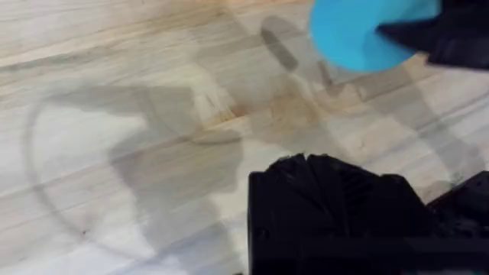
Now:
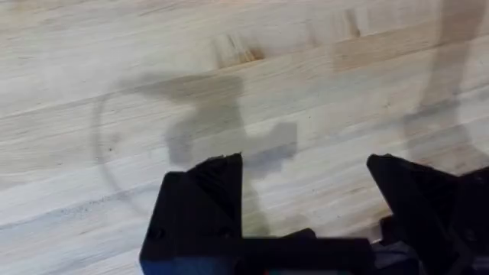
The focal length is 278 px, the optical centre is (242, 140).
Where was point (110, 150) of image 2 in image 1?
[84, 232]
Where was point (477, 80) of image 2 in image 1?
[433, 115]
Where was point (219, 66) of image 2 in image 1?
[201, 127]
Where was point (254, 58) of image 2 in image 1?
[234, 116]
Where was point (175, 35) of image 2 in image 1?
[150, 100]
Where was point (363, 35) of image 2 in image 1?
[335, 83]
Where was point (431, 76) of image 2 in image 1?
[396, 115]
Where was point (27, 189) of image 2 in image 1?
out of view
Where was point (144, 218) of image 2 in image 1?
out of view
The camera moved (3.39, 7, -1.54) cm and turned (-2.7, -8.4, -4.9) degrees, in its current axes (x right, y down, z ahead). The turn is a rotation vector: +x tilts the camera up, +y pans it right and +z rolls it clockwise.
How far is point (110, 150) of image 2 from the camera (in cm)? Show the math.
Same point in image 1: (84, 232)
Lens distortion: small
Without the rotation = (84, 232) rotated by (2.7, 8.4, 4.9) degrees = (130, 201)
Parallax in y = 201 - 150 = 51 px
Pixels from centre = 201 - 140 = 61 px
Depth = (focal length · move down - pixels from centre · move ahead) / parallax = (278 · 7 - 61 · (-1.54)) / 51 = (1946 - (-93.94)) / 51 = 2039.94 / 51 = 40.0 cm
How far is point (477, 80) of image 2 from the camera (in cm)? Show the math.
Same point in image 1: (433, 115)
Lens distortion: small
Without the rotation = (433, 115) rotated by (2.7, 8.4, 4.9) degrees = (504, 118)
Parallax in y = 118 - 80 = 38 px
Pixels from centre = 118 - 140 = -22 px
Depth = (focal length · move down - pixels from centre · move ahead) / parallax = (278 · 7 - (-22) · (-1.54)) / 38 = (1946 - 33.88) / 38 = 1912.12 / 38 = 50.3 cm
